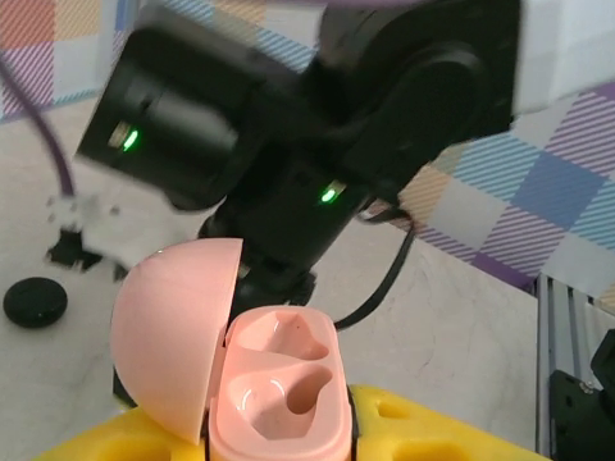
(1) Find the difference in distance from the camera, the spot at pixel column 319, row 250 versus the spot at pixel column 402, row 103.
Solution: roughly 2.3 inches
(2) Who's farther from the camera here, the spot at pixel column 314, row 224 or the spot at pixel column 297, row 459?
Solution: the spot at pixel column 314, row 224
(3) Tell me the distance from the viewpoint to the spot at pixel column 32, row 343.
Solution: roughly 15.3 inches
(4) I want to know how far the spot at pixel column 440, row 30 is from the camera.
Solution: roughly 6.8 inches
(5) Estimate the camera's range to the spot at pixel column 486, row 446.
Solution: roughly 2.6 inches
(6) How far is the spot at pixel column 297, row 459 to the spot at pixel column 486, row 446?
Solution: roughly 1.0 inches
